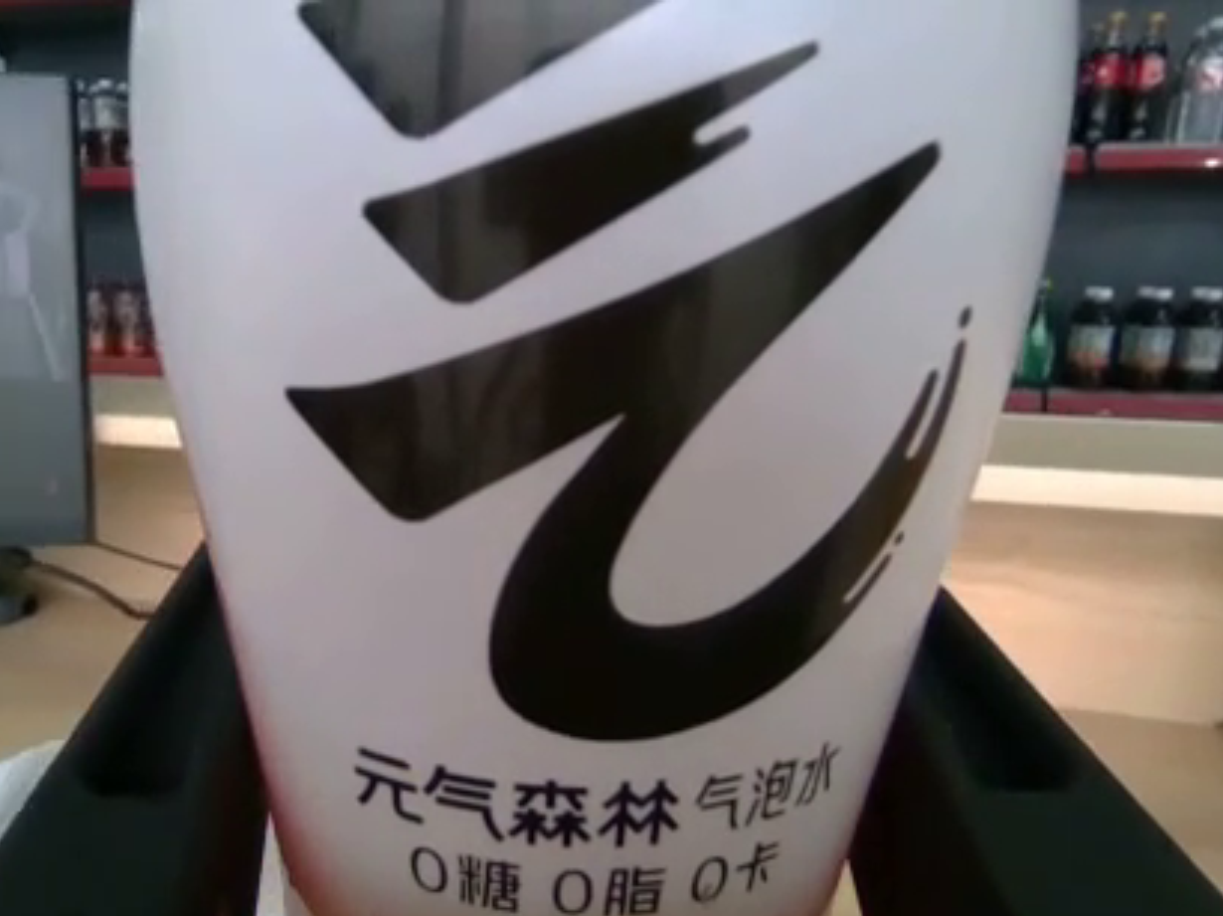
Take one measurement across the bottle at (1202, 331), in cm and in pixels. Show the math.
Physical size ~ 16.7 cm
Edges: (1195, 388), (1209, 288)
Apparent size = sqrt((1209 - 1195)**2 + (388 - 288)**2) = 101 px
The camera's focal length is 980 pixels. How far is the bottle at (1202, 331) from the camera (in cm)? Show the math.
Depth = focal length * physical size / apparent size = 980 * 16.7 / 101 = 162.0 cm
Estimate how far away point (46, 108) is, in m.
0.506
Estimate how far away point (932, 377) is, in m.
0.062
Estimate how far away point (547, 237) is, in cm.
5.4
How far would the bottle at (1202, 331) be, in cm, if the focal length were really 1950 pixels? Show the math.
Depth = focal length * physical size / apparent size = 1950 * 16.7 / 101 = 322.4 cm
